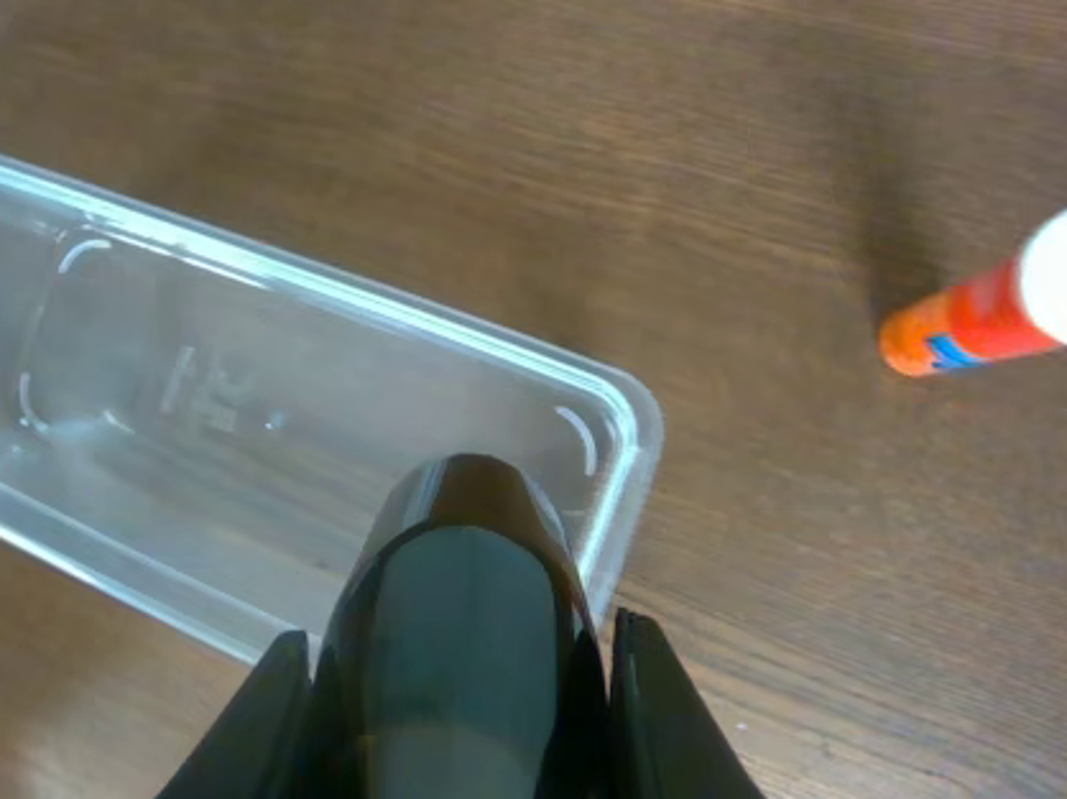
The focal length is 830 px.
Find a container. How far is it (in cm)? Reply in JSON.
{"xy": [156, 394], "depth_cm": 40.3}
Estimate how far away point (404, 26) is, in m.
0.39
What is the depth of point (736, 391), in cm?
33.8
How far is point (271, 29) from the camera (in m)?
0.40
